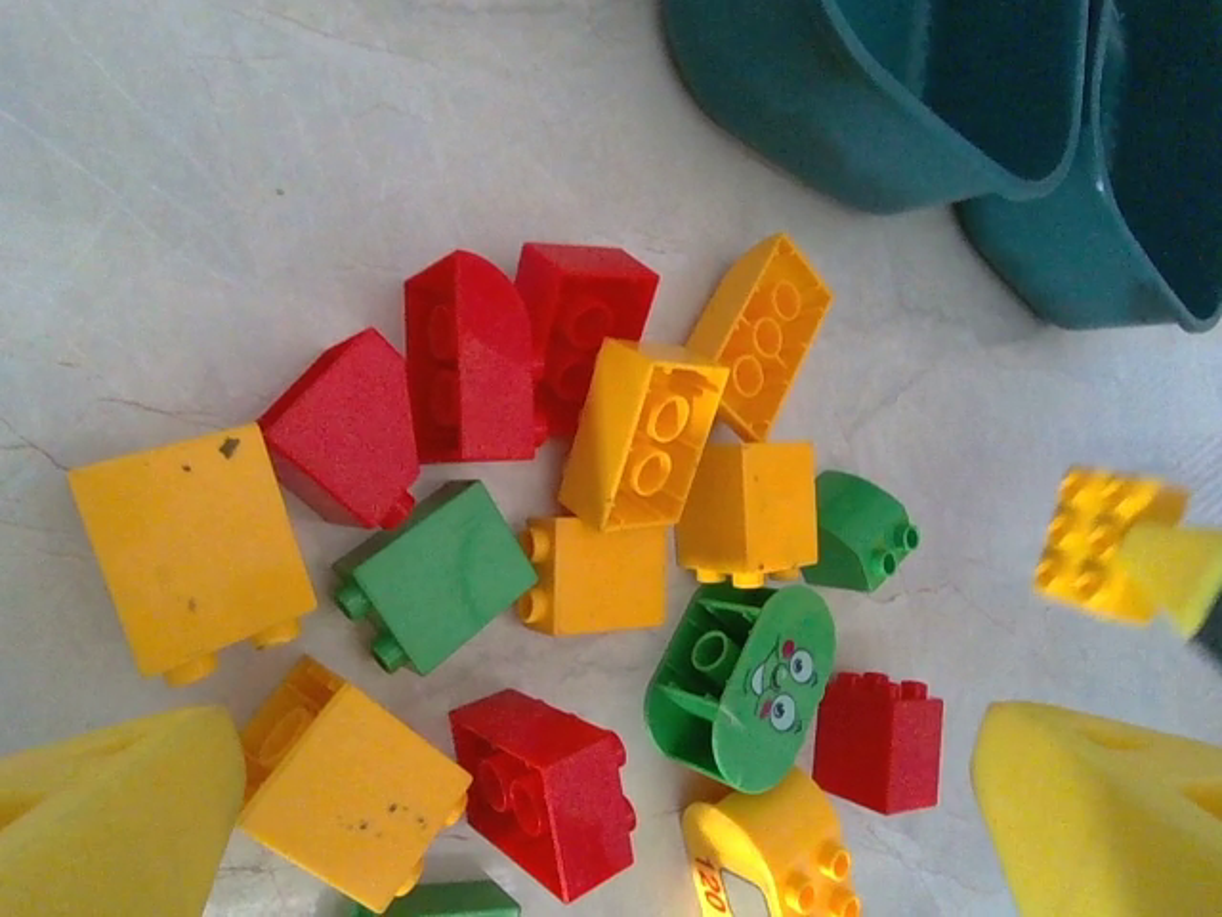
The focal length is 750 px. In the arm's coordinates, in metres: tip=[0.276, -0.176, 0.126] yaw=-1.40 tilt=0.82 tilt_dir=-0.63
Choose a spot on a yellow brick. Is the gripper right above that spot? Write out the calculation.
Yellow brick: pixel (188, 530)
Where the gripper would land: (328, 639)
Gap right in the image ≈ -0.035 m
Gap up in the image ≈ 0.026 m
Image right, in the arm's axes = (cos(yaw), sin(yaw)) = (cos(-1.40), sin(-1.40)) = (0.170, -0.985)
Image up, in the arm's axes = (-sin(yaw), cos(yaw)) = (0.985, 0.170)
Move = gap right * image right + gap up * image up = -0.035 * (0.170, -0.985) + 0.026 * (0.985, 0.170) = (0.020, 0.039) m
Goal = tip + move = (0.276, -0.176) + (0.020, 0.039) = (0.296, -0.137) m
Length of the move = sqrt(0.020^2 + 0.039^2) = 0.044 m
Lined up (within 0.02 m)? 0.044 >= 0.02, so no
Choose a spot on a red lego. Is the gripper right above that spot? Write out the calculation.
Red lego: pixel (545, 797)
Where the gripper would land: (328, 639)
Gap right in the image ≈ 0.031 m
Gap up in the image ≈ -0.031 m
Image right, in the arm's axes = (cos(yaw), sin(yaw)) = (cos(-1.40), sin(-1.40)) = (0.170, -0.985)
Image up, in the arm's axes = (-sin(yaw), cos(yaw)) = (0.985, 0.170)
Move = gap right * image right + gap up * image up = 0.031 * (0.170, -0.985) + (-0.031) * (0.985, 0.170) = (-0.025, -0.036) m
Goal = tip + move = (0.276, -0.176) + (-0.025, -0.036) = (0.251, -0.212) m
Length of the move = sqrt((-0.025)^2 + (-0.036)^2) = 0.044 m
Lined up (within 0.02 m)? 0.044 >= 0.02, so no
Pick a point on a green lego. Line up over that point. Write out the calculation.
Green lego: pixel (434, 577)
Where the gripper would land: (328, 639)
Gap right in the image ≈ 0.020 m
Gap up in the image ≈ 0.015 m
Image right, in the arm's axes = (cos(yaw), sin(yaw)) = (cos(-1.40), sin(-1.40)) = (0.170, -0.985)
Image up, in the arm's axes = (-sin(yaw), cos(yaw)) = (0.985, 0.170)
Move = gap right * image right + gap up * image up = 0.020 * (0.170, -0.985) + 0.015 * (0.985, 0.170) = (0.018, -0.017) m
Goal = tip + move = (0.276, -0.176) + (0.018, -0.017) = (0.294, -0.193) m
Length of the move = sqrt(0.018^2 + (-0.017)^2) = 0.025 m
Lined up to begin with (within 0.02 m)? 0.025 >= 0.02, so no
